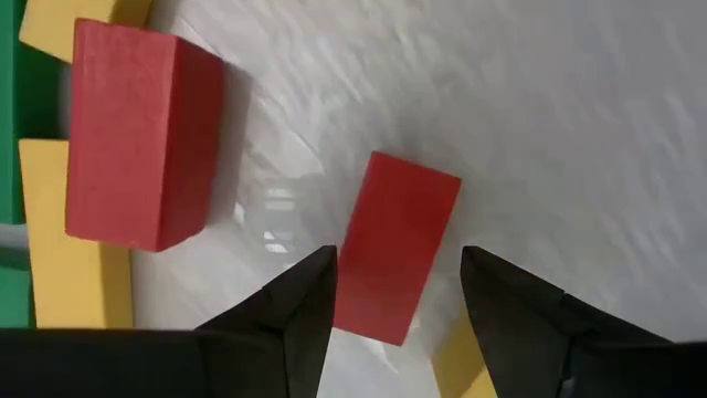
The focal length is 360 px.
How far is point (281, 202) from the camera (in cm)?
12.7
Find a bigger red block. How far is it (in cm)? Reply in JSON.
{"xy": [139, 132], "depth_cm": 9.6}
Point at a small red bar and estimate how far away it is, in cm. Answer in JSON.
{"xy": [394, 245], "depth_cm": 11.1}
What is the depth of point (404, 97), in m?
0.12
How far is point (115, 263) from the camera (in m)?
0.13
